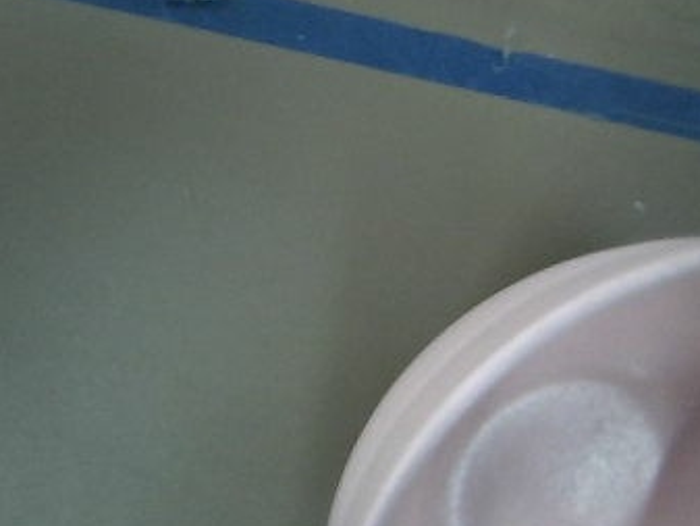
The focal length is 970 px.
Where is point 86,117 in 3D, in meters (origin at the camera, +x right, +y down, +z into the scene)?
(-0.053, -0.029, 0.190)

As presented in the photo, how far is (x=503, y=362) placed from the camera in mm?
183

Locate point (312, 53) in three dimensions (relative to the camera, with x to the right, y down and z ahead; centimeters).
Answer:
(-0.8, -4.2, 19.4)

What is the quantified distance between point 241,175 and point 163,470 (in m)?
0.064

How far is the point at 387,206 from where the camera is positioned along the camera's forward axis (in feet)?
0.653

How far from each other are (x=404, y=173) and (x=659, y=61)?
56mm

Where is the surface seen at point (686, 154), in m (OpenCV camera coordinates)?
(0.068, -0.022, 0.206)

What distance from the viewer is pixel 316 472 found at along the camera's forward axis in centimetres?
20.3

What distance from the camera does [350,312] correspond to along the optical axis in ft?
0.657

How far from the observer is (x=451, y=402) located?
17.9cm

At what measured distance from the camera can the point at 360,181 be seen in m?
0.198

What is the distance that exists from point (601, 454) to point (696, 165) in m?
0.062

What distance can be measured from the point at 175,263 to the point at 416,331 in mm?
52

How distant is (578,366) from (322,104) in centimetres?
7.2

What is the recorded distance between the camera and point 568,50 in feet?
0.658

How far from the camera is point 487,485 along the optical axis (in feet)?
0.641

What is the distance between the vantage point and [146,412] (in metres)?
0.197
